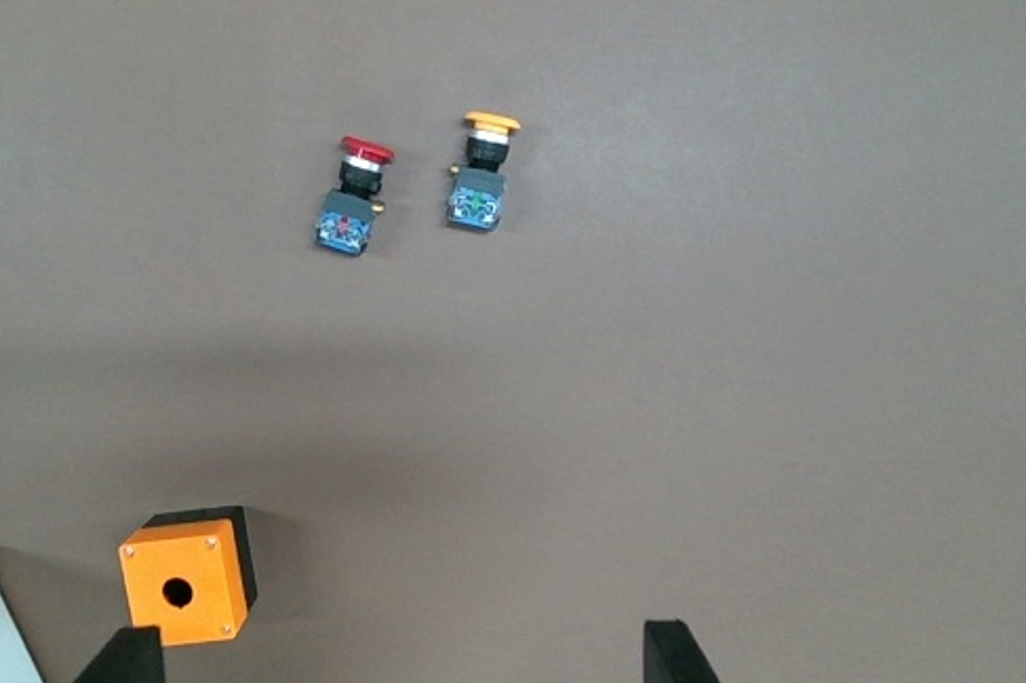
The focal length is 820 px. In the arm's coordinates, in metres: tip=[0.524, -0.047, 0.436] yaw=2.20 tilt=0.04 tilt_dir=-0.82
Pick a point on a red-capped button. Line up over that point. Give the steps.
Red-capped button: pixel (357, 146)
Spot straight below the gripper: (463, 348)
Gap right in the picture ≈ -0.071 m
Gap up in the picture ≈ 0.144 m
Picture right, in the arm's axes = (cos(yaw), sin(yaw)) = (cos(2.20), sin(2.20)) = (-0.589, 0.808)
Picture up, in the arm's axes = (-sin(yaw), cos(yaw)) = (-0.808, -0.589)
Move = gap right × picture right + gap up × picture up = -0.071 × (-0.589, 0.808) + 0.144 × (-0.808, -0.589) = (-0.075, -0.142) m
Goal = tip + move = (0.524, -0.047) + (-0.075, -0.142) = (0.449, -0.189) m
Distance to move = √((-0.075)² + (-0.142)²) = 0.161 m
Already lined up (within 0.02 m)? 0.161 ≥ 0.02, so no
